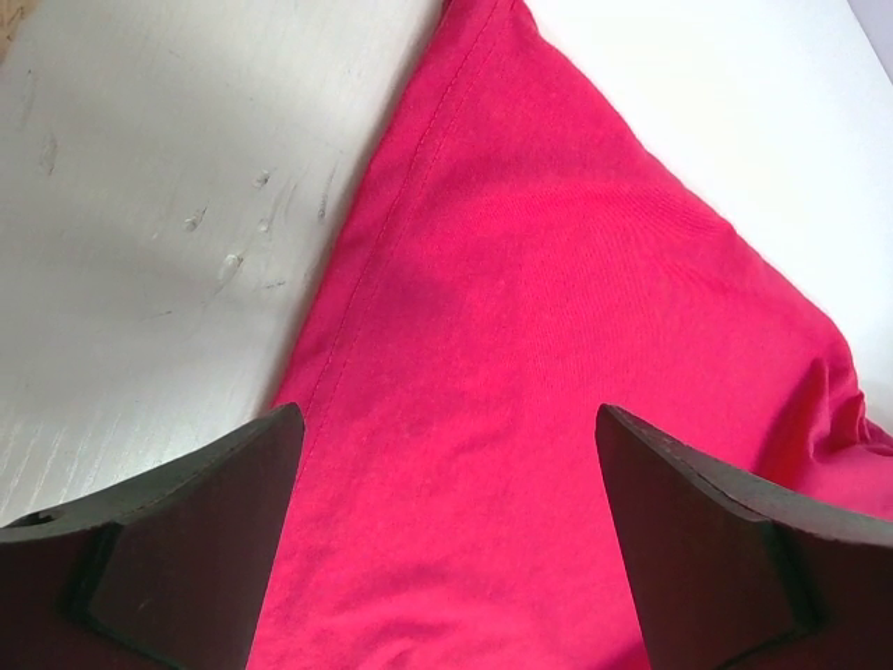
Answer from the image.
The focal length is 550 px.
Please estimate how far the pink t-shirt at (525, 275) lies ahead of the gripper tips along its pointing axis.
Around 0.072 metres.
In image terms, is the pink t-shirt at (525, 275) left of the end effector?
No.
